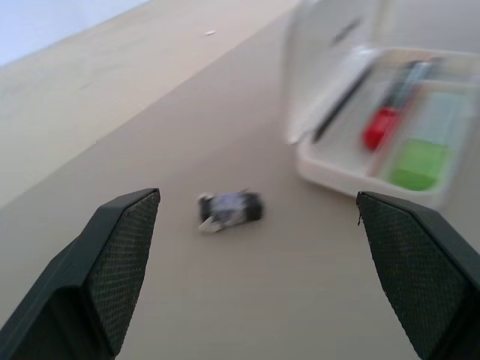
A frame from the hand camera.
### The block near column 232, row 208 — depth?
I'd estimate 18.3 centimetres.

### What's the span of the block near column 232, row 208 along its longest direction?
It measures roughly 4.1 centimetres.

